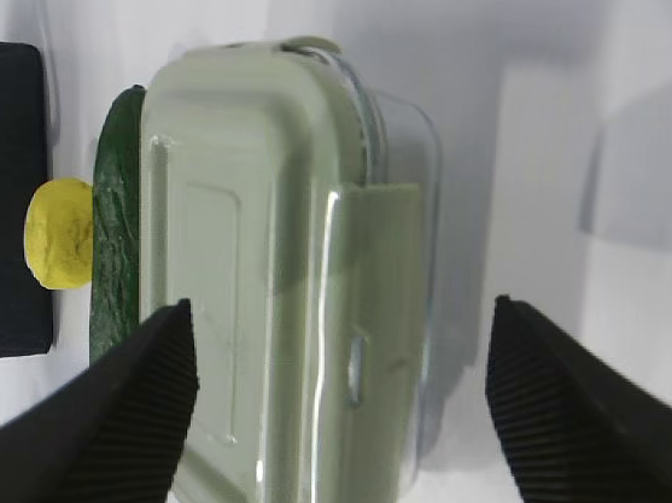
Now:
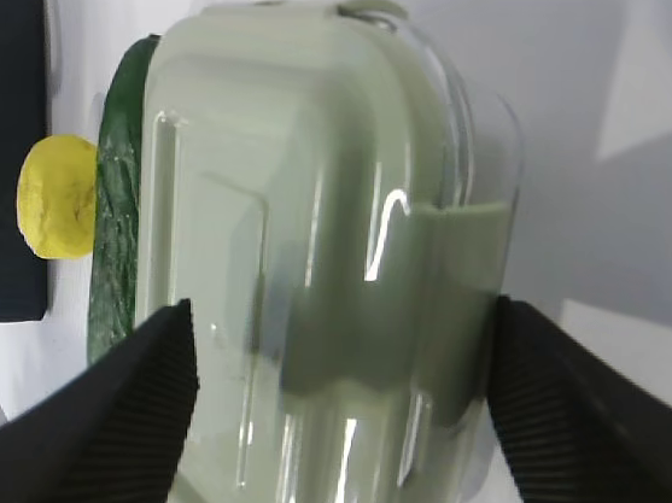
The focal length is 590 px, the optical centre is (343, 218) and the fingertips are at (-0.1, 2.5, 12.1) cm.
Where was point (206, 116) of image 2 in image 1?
[191, 136]
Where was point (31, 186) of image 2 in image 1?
[37, 223]
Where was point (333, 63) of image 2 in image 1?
[278, 87]
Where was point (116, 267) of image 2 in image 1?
[112, 283]
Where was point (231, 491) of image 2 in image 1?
[223, 444]
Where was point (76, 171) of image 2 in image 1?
[75, 209]
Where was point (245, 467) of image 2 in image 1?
[234, 420]
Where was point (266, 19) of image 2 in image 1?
[230, 58]
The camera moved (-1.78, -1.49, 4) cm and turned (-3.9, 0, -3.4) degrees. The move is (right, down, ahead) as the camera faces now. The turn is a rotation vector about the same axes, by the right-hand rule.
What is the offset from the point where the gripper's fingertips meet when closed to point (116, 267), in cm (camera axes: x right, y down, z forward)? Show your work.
Match in image 1: (112, 283)
Lens distortion: small
Without the rotation = (112, 283) rotated by (3.9, 0, 3.4) degrees = (111, 229)
Disparity in y = 229 - 267 = -38 px
Pixels from centre = 229 - 218 = 11 px
Depth = (focal length * move down - pixels from centre * move ahead) / disparity = (590 * (-1.49) - 11 * 4) / (-38) = (-879.1 - 44) / (-38) = -923.1 / (-38) = 24.3 cm
Right of the camera = (x - centre x) * depth / focal length = (116 - 343) * 24.3 / 590 = -9.3 cm
Down from the camera = (y - centre y) * depth / focal length = (267 - 218) * 24.3 / 590 = 2.0 cm
From the fingertips = (right, down, depth) - fingertips = (-9.3, 2.0, 24.3) - (-0.1, 2.5, 12.1) = (-9.2, -0.5, 12.2) cm
Between the fingers? no
